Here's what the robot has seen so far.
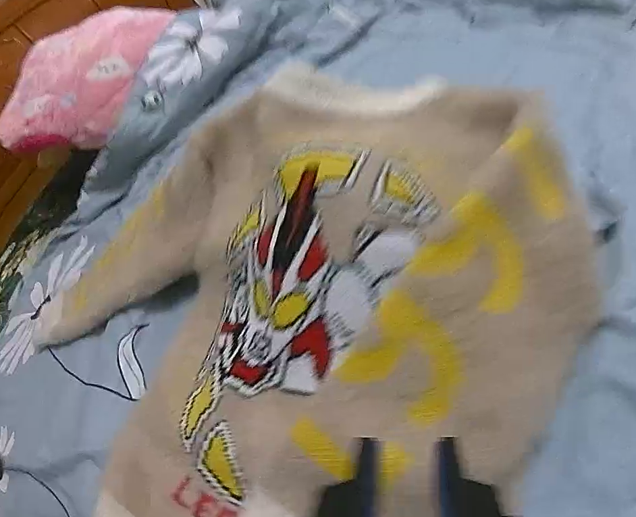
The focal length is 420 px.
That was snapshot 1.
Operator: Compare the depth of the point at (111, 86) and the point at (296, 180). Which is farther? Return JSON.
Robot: {"result": "point at (111, 86)"}
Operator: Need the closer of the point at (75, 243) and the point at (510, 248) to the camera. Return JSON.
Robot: {"result": "point at (510, 248)"}
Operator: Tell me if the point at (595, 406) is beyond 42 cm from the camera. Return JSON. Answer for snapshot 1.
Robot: {"result": false}
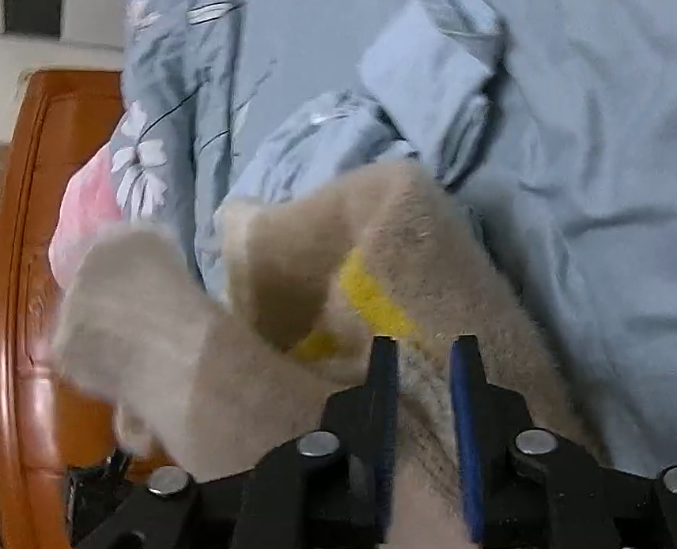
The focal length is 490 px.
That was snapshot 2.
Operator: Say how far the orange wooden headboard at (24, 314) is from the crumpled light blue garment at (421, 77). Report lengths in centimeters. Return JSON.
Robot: {"result_cm": 139.4}
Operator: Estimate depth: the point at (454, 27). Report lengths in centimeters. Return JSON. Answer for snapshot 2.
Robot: {"result_cm": 17.4}
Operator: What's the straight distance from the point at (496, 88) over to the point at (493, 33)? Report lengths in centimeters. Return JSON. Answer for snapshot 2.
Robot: {"result_cm": 2.2}
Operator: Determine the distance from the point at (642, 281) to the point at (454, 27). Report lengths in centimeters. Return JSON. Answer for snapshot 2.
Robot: {"result_cm": 12.3}
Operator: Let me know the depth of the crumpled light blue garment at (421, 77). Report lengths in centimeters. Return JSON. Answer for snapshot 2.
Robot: {"result_cm": 19.3}
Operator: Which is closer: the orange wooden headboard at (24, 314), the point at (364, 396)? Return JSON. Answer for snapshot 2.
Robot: {"result": "point at (364, 396)"}
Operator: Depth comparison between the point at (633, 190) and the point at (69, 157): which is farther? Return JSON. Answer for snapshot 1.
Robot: {"result": "point at (69, 157)"}
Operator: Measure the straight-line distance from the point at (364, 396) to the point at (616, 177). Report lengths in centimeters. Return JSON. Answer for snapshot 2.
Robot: {"result_cm": 10.0}
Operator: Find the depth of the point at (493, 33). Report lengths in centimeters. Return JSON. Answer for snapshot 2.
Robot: {"result_cm": 16.1}
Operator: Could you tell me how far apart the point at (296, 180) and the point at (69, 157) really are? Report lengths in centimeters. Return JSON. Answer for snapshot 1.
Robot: {"result_cm": 106.4}
